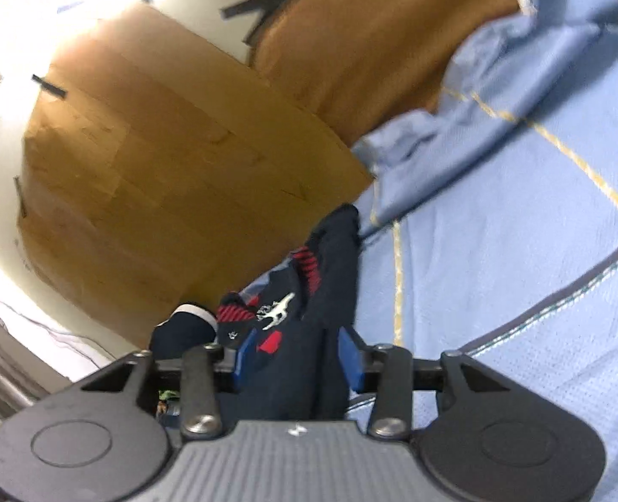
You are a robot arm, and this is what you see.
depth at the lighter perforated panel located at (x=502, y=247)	No lighter perforated panel visible.
